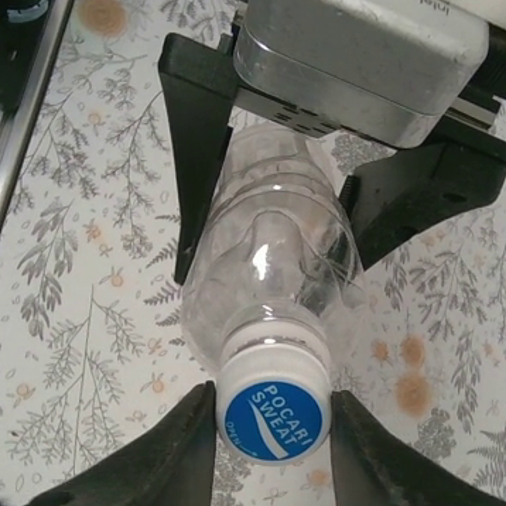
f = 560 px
Ignore everything else; how wide is the bottle? A rough figure will do. Tell me briefly.
The breadth of the bottle is about 6 cm.
Check whether the width of the white cap is under 1.2 cm.
No
